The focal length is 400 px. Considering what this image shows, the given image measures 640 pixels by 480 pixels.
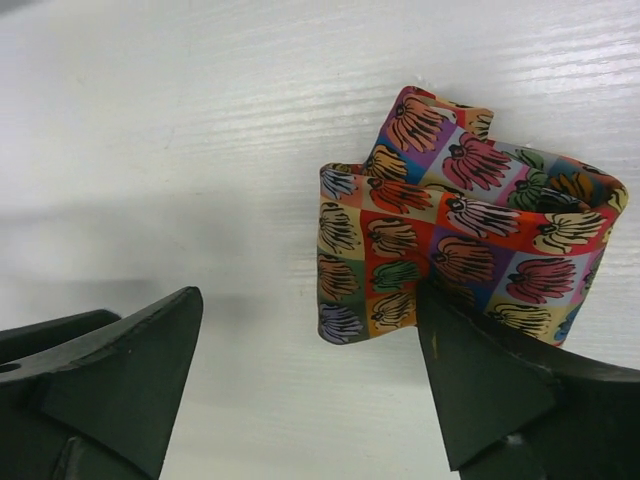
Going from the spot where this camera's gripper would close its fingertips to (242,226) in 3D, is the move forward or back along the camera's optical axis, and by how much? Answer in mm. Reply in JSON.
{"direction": "forward", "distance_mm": 46}

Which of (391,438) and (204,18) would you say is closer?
(204,18)

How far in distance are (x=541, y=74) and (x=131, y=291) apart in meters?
0.23

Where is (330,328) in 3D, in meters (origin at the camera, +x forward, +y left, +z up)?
(0.145, -0.003, -0.031)

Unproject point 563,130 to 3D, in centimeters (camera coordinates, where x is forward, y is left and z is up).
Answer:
(14.0, -8.6, 4.0)

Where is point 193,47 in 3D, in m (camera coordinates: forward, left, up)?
(0.176, 0.058, 0.088)

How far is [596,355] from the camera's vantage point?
15.9 cm

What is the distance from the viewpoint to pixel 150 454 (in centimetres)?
10.4

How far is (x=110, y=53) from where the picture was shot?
190mm

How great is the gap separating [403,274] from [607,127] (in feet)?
0.29

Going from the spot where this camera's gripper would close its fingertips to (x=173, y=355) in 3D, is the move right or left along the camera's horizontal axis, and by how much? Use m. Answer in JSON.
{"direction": "left", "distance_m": 0.040}

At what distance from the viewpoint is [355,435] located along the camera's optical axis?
0.21 meters

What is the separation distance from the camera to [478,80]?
14.4cm

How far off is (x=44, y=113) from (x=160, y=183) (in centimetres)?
8.1

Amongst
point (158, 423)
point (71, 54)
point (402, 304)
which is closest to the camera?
point (158, 423)

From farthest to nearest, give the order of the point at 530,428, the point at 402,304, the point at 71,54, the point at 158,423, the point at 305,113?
the point at 71,54, the point at 305,113, the point at 402,304, the point at 158,423, the point at 530,428

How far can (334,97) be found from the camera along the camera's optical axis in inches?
6.39

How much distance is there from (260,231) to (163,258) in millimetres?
65

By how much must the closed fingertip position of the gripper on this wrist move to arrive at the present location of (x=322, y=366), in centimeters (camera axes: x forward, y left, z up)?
(5.6, -0.5, -4.5)

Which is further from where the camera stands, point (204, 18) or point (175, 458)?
point (175, 458)

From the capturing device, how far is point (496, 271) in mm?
111

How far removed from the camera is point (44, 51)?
0.665ft

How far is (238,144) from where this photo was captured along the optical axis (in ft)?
0.60

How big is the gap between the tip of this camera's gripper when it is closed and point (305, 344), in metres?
0.07

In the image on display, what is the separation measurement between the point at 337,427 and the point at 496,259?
0.15 m

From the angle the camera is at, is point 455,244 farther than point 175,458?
No

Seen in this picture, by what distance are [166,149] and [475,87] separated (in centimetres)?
14.4
